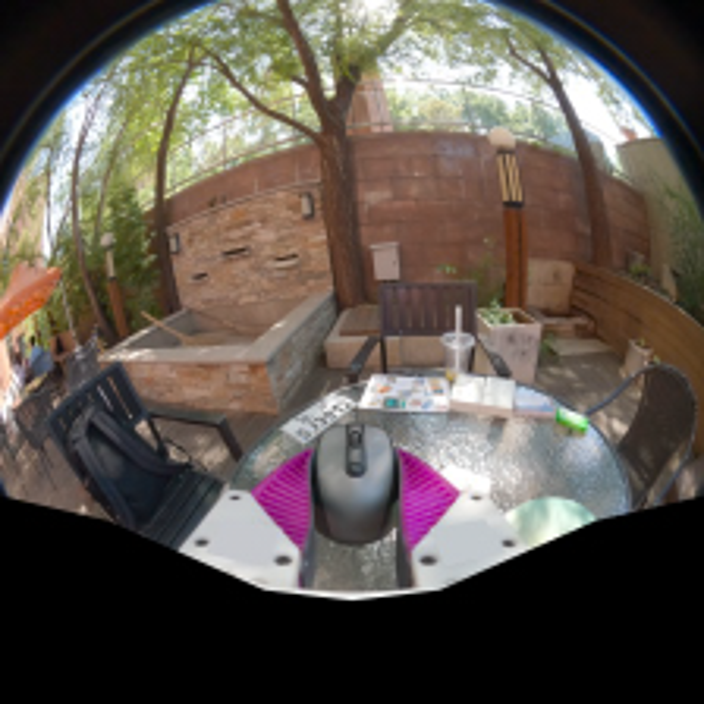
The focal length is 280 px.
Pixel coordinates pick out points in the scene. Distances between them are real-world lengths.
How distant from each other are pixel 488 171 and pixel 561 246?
1420 millimetres

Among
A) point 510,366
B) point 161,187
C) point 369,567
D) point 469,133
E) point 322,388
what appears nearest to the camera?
point 369,567

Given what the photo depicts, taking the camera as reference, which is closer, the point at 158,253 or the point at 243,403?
the point at 243,403

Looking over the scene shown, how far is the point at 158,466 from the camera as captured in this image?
0.747 metres

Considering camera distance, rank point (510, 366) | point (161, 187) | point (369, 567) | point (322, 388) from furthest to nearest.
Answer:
1. point (161, 187)
2. point (322, 388)
3. point (510, 366)
4. point (369, 567)

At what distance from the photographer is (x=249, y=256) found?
134.26 inches

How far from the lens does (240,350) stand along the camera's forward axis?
192.4cm

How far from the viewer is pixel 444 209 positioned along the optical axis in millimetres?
2961

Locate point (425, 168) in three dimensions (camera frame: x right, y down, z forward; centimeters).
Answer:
(91.7, -228.6, 278.6)

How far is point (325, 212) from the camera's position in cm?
293.0

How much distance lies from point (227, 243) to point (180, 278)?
3.828ft

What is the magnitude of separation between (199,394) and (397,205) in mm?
3031

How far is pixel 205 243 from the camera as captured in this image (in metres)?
3.438

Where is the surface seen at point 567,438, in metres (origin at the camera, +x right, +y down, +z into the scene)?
(0.453, 0.184, 0.420)

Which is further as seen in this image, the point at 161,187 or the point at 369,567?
the point at 161,187

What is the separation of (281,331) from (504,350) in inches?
67.91

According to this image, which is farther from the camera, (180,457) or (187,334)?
(187,334)

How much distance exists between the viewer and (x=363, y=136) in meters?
2.731

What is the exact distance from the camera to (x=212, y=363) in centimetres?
185.5

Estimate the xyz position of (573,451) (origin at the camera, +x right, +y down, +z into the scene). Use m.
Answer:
(0.443, 0.200, 0.382)

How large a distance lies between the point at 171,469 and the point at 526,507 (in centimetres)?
108.9

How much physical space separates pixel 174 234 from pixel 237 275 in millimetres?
1478

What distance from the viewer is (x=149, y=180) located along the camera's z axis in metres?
3.064
